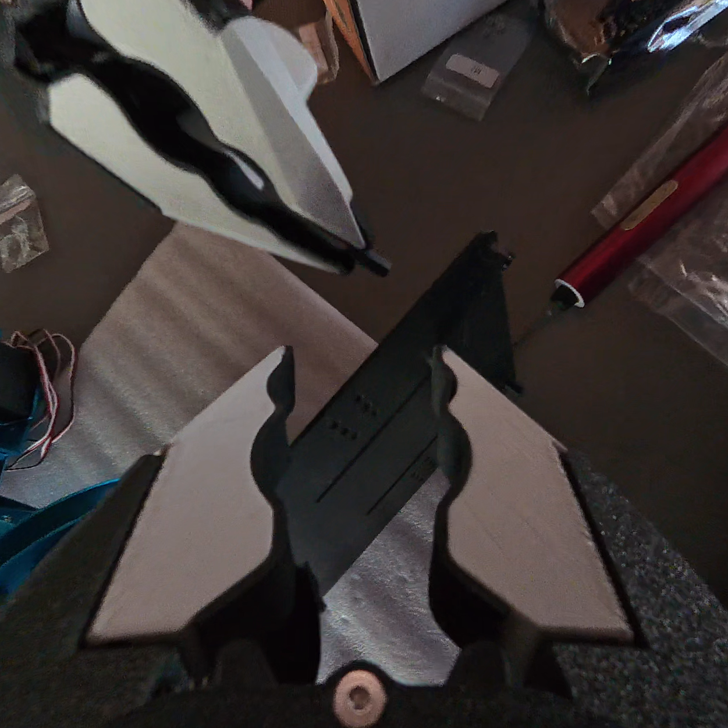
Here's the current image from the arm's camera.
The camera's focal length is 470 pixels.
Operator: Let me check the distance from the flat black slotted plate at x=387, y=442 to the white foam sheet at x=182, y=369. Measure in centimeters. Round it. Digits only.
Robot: 17
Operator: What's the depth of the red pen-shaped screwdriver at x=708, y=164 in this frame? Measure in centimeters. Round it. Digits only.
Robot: 22
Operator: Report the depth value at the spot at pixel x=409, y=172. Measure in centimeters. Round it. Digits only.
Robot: 28
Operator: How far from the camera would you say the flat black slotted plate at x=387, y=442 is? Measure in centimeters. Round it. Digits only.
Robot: 17
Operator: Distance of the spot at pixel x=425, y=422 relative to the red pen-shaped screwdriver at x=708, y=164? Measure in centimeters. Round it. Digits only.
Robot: 18
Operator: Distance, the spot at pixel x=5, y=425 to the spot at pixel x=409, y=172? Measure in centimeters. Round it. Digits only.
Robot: 30
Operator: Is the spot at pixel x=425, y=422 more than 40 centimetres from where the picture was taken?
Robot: nope
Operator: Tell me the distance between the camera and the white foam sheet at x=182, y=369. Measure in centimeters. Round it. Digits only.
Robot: 29
